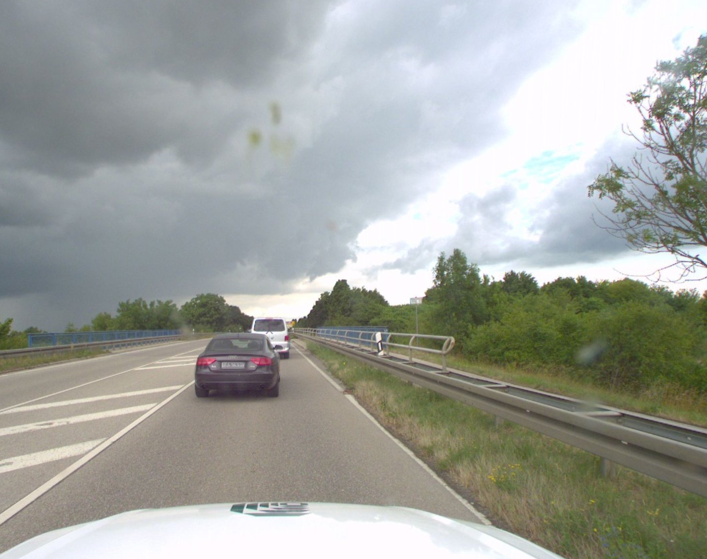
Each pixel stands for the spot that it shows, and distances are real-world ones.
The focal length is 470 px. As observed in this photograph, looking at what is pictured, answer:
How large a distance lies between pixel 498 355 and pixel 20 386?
14.9 metres

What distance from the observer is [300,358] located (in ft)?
73.1

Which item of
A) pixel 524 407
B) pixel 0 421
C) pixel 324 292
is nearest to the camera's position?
pixel 524 407

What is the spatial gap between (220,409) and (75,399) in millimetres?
3425

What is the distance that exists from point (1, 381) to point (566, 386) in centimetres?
1484

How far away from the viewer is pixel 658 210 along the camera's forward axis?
918 centimetres

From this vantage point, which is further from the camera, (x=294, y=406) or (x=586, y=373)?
(x=586, y=373)

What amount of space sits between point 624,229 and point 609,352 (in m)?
6.23

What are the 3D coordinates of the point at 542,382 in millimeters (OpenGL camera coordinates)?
(4109, -2344, -11595)

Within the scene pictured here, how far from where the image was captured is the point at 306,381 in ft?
42.1

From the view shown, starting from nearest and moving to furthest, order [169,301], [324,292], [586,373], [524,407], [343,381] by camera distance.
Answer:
[524,407], [343,381], [586,373], [169,301], [324,292]

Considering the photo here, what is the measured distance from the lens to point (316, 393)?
416 inches

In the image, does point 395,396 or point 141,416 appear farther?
point 395,396

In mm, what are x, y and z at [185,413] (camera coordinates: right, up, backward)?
(-3002, -2333, -7853)

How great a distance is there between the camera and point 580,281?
86109 mm

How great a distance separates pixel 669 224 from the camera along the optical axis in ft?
32.8

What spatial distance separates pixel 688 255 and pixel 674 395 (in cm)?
358

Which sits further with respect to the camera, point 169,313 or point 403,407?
point 169,313

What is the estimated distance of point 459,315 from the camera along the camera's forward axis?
2245 cm

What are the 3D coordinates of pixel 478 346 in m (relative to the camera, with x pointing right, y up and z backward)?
(4.19, -2.40, -17.72)

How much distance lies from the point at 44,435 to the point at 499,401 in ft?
19.9

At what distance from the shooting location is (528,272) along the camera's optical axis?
81.5 meters

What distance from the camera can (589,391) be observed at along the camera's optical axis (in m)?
10.4
